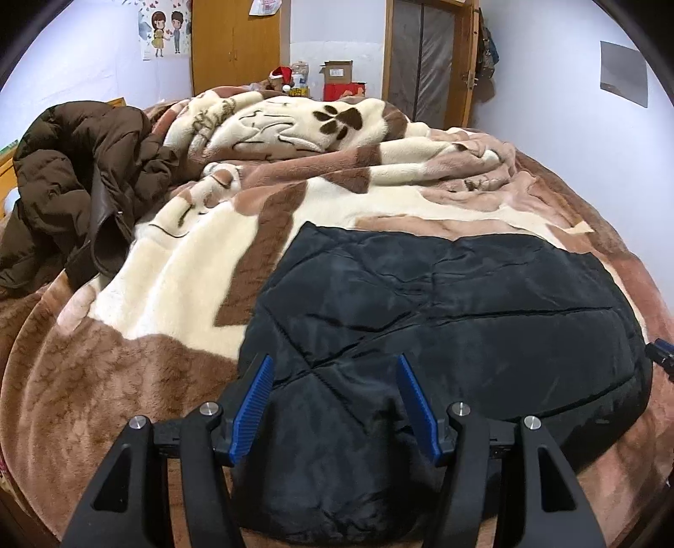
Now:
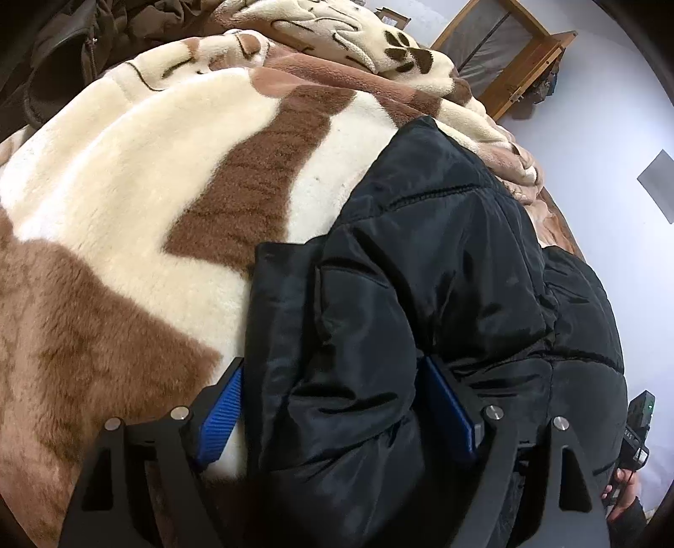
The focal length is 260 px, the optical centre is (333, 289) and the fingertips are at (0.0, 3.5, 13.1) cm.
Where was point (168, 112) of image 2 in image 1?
[193, 252]
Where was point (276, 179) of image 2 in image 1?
[265, 272]
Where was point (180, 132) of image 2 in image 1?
[205, 262]
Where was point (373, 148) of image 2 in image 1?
[328, 221]
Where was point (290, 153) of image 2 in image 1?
[270, 253]
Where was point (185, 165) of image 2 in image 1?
[214, 281]
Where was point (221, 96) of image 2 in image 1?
[221, 229]
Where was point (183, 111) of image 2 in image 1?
[202, 249]
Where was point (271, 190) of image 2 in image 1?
[263, 280]
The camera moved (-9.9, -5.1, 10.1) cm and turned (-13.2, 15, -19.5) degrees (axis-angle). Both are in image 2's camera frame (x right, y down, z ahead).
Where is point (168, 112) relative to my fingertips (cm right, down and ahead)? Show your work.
In image 1: (193, 252)
Lens distortion: too large to triangulate
Estimated depth ~ 14.1 cm
Right of the camera ~ -13.4 cm
Down from the camera ~ -14.4 cm
Offset = (right, down, depth) - fingertips = (-13.4, -14.4, 14.1) - (0.0, 3.5, 13.1) = (-13.4, -17.9, 1.0) cm
Between the fingers? no
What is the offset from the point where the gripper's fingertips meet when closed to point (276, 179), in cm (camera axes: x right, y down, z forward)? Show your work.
In image 1: (265, 272)
Lens distortion: small
Corrected for the turn = (265, 272) rotated by (13.2, -15, 19.5) degrees = (203, 166)
Shift in x = 203 - 276 = -73 px
Pixels from centre = 203 - 333 = -130 px
Depth = (focal length * move right - pixels from centre * move ahead) / shift = (260 * (-9.9) - (-130) * 10.1) / (-73) = (-2574 - (-1313)) / (-73) = -1261 / (-73) = 17.3 cm
Right of the camera ~ -4.1 cm
Down from the camera ~ -8.0 cm
Offset = (right, down, depth) - fingertips = (-4.1, -8.0, 17.3) - (0.0, 3.5, 13.1) = (-4.1, -11.5, 4.2) cm
Between the fingers? no
